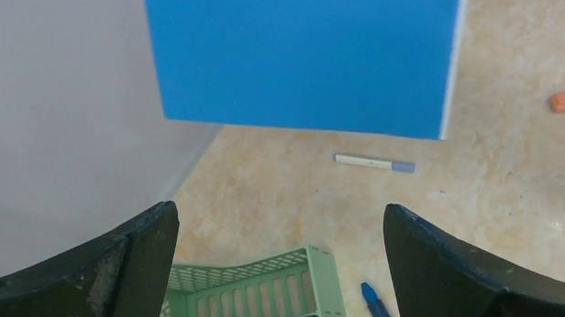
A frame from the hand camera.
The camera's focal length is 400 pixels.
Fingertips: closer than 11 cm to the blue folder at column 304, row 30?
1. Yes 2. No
2
